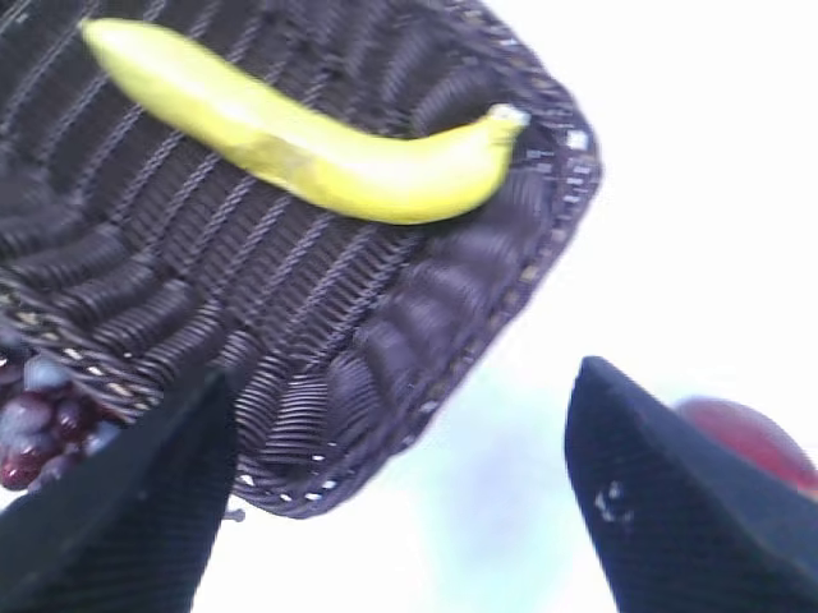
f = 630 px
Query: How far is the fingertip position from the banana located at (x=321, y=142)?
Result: 0.160 m
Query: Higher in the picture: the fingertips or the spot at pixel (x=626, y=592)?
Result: the fingertips
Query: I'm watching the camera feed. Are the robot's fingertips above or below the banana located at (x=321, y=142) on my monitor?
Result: below
